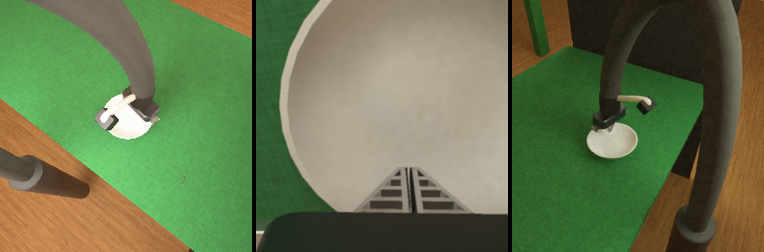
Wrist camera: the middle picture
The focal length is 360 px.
farther item, the spot at pixel [266, 10] vs the spot at pixel [439, 163] = The spot at pixel [439, 163]
the spot at pixel [480, 194] depth value = 19.0 cm
the spot at pixel [335, 170] ↔ the bowl seen at [454, 88] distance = 6.9 cm
